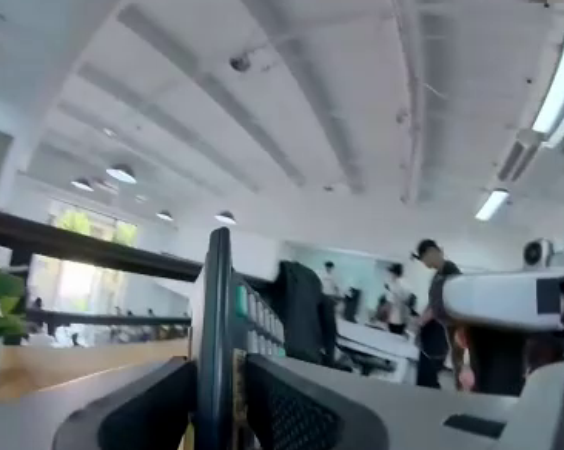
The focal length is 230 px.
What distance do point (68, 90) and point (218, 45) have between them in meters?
3.224

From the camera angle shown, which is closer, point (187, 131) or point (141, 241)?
point (187, 131)

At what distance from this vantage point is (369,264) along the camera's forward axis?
19.601 feet

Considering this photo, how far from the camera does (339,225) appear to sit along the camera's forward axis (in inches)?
250.16

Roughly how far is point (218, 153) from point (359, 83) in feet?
12.591

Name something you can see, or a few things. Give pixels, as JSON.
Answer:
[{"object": "calculator", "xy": [214, 316]}]

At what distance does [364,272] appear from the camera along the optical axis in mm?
5985

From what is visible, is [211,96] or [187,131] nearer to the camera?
[211,96]

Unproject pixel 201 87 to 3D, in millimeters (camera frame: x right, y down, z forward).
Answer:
(-1174, -2253, 3322)

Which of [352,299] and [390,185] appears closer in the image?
[352,299]

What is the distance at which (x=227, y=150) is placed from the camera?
554.8 cm

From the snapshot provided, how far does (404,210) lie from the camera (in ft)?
18.779

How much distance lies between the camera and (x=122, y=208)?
5887 millimetres

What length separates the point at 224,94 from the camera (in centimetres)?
370.7

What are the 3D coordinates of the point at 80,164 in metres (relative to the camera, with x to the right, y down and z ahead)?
(-5.578, -1.938, 4.979)

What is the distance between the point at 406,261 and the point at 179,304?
6838 millimetres

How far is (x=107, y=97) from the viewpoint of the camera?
3.415 m

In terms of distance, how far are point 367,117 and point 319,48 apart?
1.458 metres
